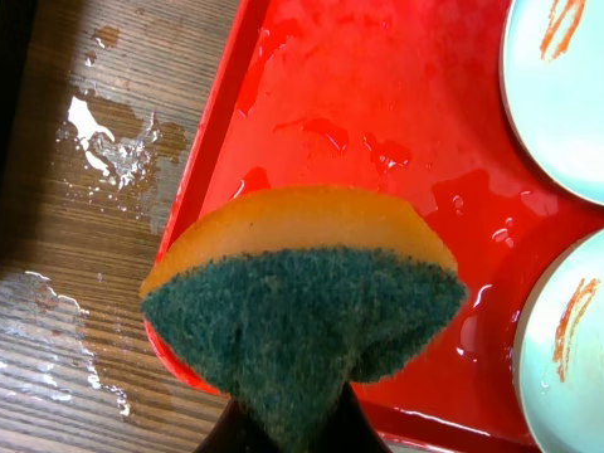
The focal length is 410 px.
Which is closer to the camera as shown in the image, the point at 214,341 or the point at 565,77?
the point at 214,341

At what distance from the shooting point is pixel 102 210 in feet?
0.75

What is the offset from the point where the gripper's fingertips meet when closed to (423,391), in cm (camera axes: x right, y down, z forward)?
(7.9, 7.2, 16.5)

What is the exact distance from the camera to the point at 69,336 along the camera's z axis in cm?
23.0

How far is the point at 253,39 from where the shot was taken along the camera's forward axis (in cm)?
22.8

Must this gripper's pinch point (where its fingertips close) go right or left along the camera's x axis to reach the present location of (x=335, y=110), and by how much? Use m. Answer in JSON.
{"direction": "right", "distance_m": 0.021}

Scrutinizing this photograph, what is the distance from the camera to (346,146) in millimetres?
242

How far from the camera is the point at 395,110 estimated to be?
244 millimetres

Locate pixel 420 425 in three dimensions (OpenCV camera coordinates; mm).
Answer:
(75, 127, 258)

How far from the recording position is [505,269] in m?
0.26

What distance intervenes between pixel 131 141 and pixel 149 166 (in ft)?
0.06

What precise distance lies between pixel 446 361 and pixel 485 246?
78mm

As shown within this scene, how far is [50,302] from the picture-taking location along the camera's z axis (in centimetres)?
22.8

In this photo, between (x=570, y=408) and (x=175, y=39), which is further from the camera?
(x=570, y=408)

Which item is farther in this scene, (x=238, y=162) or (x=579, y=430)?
(x=579, y=430)

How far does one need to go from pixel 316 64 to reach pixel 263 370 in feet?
0.68

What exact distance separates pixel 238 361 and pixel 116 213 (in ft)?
0.61

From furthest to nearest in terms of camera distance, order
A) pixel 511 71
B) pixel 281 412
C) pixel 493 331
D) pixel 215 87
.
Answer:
pixel 493 331
pixel 511 71
pixel 215 87
pixel 281 412

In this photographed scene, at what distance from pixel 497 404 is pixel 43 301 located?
0.29 meters

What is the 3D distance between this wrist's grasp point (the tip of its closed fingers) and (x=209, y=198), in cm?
15.6

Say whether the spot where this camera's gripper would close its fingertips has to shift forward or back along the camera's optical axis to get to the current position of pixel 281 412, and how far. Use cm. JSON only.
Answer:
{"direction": "back", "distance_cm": 3.2}

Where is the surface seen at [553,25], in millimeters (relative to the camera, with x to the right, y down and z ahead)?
(146, -117, 237)

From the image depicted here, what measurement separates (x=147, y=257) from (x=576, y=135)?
27.0 centimetres

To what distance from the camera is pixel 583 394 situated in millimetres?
271

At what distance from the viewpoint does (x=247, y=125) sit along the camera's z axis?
0.23 metres

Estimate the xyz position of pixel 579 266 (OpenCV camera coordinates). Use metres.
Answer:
(0.177, 0.025, 0.261)

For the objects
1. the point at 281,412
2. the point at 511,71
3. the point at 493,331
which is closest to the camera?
the point at 281,412
